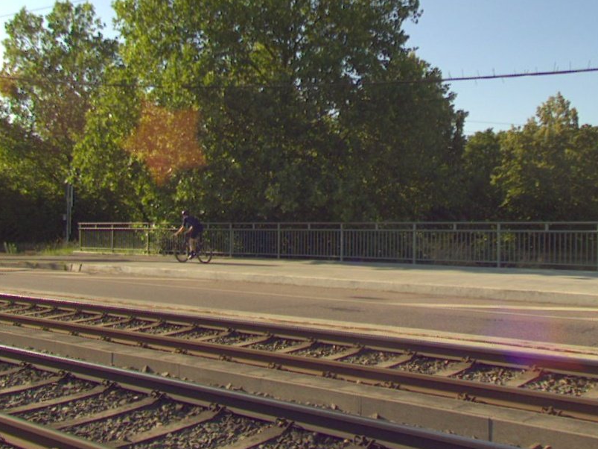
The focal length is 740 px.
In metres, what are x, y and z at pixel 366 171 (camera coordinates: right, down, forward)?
(2.23, -1.74, 25.06)

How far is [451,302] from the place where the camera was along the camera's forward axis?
54.2 ft

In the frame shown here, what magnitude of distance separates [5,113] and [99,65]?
21.0 ft

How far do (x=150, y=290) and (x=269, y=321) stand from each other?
7526 mm

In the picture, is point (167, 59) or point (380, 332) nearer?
point (380, 332)

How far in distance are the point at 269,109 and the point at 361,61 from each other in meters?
3.74

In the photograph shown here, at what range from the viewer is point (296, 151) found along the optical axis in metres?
26.5

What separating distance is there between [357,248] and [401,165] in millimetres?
3506

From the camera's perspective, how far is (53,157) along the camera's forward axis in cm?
4323

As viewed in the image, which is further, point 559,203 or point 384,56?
point 559,203

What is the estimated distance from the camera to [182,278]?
21689 millimetres

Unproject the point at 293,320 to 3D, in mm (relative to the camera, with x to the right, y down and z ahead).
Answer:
(-99, 1593, 12785)

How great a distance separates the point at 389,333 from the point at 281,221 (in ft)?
46.9

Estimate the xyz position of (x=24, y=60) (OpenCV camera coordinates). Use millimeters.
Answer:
(-16307, -9439, 42799)

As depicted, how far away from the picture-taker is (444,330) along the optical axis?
11.7m

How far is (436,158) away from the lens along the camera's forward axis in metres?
27.4

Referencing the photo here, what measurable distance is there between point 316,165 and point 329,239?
426cm

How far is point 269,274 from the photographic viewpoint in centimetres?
2186

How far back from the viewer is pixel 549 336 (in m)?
11.1

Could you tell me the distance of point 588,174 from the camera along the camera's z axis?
153ft

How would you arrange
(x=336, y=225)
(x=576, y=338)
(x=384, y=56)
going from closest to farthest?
(x=576, y=338)
(x=336, y=225)
(x=384, y=56)

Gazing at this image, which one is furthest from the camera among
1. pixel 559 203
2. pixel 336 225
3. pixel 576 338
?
pixel 559 203

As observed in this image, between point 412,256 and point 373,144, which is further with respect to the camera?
point 373,144
